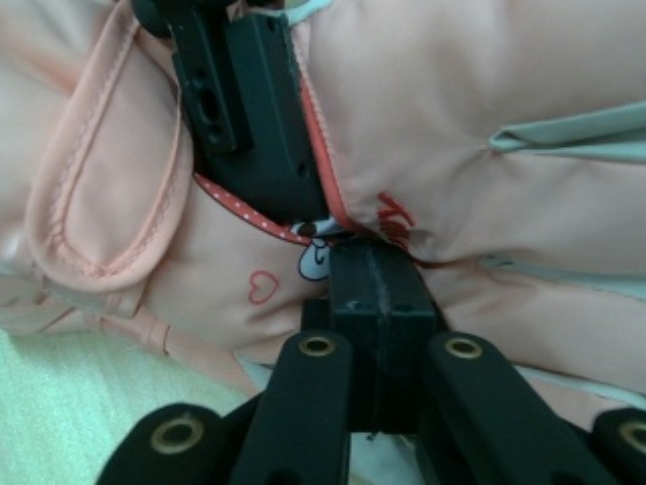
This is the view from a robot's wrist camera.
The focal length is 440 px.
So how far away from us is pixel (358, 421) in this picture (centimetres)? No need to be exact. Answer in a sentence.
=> The camera is 8 centimeters from pixel (358, 421).
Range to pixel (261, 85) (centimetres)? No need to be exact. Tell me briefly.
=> About 7 centimeters.
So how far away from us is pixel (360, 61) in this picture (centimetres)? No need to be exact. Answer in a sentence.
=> It's about 9 centimeters away.
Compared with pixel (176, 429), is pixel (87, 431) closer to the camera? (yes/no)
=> no
